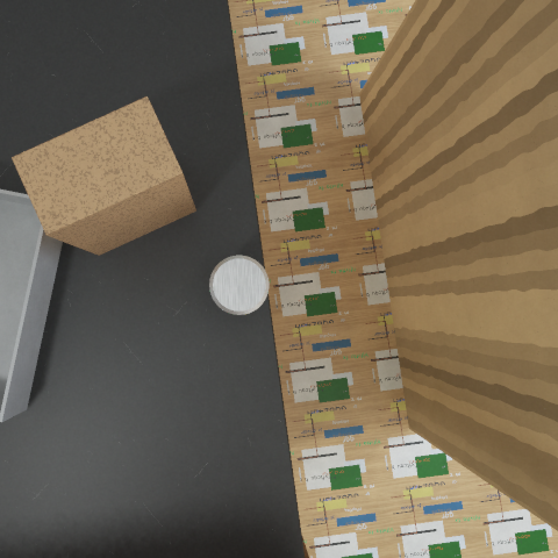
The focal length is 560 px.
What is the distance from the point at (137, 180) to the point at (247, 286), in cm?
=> Approximately 17 cm.
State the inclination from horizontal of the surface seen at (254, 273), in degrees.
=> Approximately 1 deg.
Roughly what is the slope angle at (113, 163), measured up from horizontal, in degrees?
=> Approximately 0 deg.
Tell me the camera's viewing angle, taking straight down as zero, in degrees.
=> Approximately 6 deg.
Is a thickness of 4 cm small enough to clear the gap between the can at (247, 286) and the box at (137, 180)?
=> Yes.
